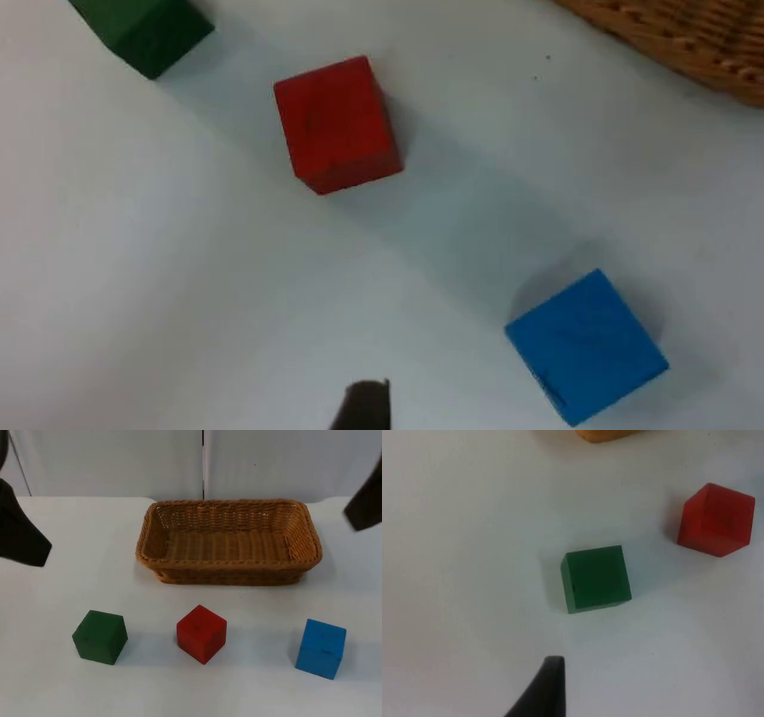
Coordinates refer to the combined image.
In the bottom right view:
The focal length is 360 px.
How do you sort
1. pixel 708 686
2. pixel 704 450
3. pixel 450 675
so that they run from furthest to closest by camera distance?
pixel 704 450
pixel 708 686
pixel 450 675

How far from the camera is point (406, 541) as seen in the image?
34.1 cm

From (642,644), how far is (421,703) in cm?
20.3

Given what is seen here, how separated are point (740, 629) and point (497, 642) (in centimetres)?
23.8

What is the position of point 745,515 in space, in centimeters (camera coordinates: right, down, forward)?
(15.7, -6.0, 34.2)

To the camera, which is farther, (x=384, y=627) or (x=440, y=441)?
(x=440, y=441)

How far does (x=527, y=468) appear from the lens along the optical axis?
0.373 m

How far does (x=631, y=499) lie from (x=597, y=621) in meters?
0.132

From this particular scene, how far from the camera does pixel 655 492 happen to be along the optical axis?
38.8 cm

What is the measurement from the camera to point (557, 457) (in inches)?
14.98

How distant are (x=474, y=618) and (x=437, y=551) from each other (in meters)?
0.072

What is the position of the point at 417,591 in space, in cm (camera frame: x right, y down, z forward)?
(-14.2, 1.0, 33.3)

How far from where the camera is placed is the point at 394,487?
1.148 ft

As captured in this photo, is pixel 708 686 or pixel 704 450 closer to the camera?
pixel 708 686

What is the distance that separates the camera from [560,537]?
36.3cm

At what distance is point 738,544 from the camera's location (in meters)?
0.342

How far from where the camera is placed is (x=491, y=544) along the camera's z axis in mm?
352
